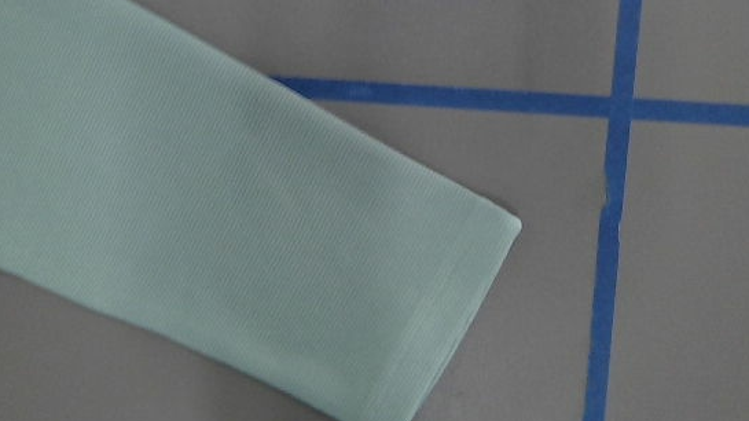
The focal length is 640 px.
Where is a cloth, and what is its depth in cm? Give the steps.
Pixel: (116, 163)
Edges: (89, 307), (227, 57)
Size in pixels = sqrt((227 - 89)^2 + (307 - 57)^2) = 286 px
Physical size ≈ 14.1 cm
Distance = focal length * physical size / size in pixels = 640 * 14.1 / 286 = 31.6 cm
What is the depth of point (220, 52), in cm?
30.3
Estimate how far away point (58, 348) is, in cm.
31.8
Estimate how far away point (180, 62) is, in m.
0.305
